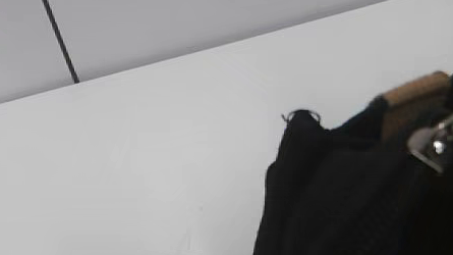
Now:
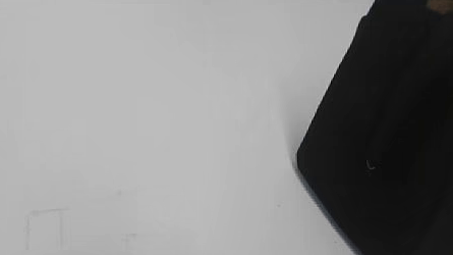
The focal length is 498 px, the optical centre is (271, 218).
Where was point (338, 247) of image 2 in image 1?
out of view
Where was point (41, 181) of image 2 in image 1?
out of view
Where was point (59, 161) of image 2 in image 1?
out of view
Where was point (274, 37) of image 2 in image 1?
[95, 140]
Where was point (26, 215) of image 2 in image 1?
out of view
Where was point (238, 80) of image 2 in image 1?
[49, 239]
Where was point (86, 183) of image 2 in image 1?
out of view
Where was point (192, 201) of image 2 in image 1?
out of view
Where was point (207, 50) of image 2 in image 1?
out of view
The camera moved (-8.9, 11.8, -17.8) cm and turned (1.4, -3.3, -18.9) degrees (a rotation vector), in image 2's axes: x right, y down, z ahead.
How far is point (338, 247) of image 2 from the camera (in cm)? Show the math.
In image 1: out of view, so can't triangulate
Depth by eye ≈ 38.5 cm
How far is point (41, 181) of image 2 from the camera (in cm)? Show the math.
In image 1: out of view, so can't triangulate
Depth by eye ≈ 40.0 cm
